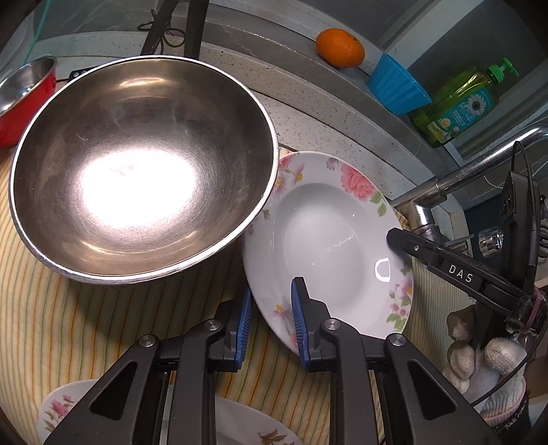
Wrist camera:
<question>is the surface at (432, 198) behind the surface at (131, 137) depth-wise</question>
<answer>yes</answer>
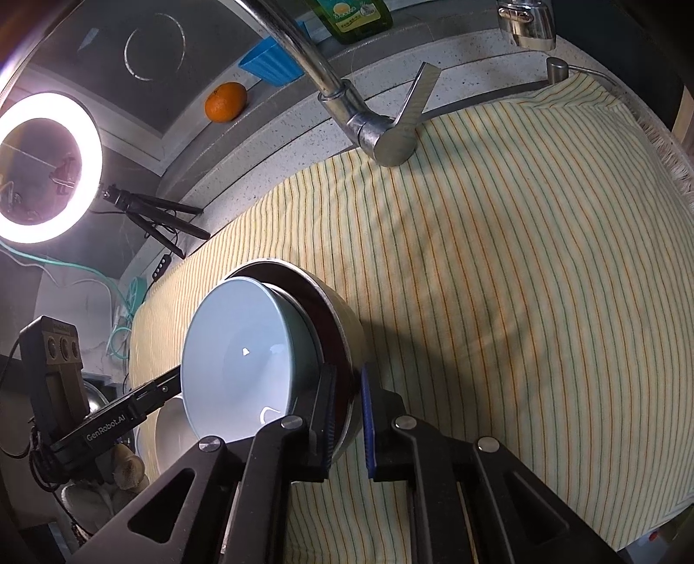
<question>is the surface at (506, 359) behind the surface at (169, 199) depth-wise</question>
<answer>no</answer>
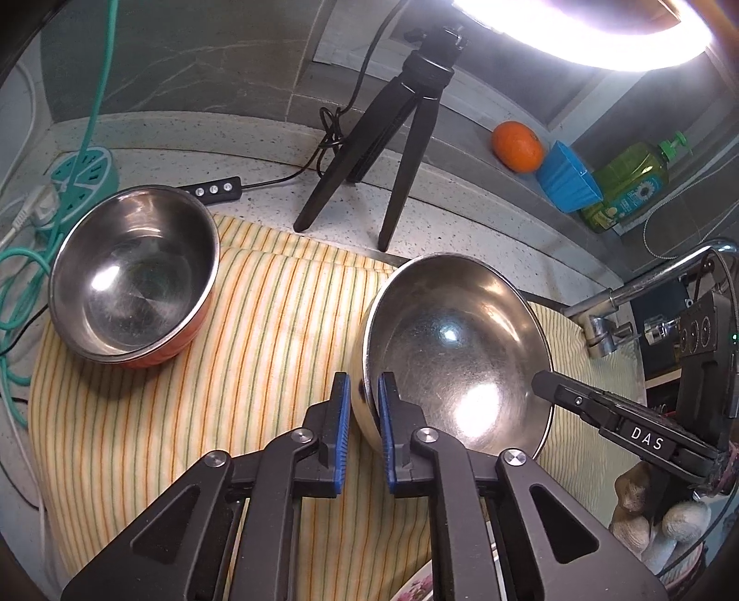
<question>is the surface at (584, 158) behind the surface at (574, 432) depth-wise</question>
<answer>yes</answer>
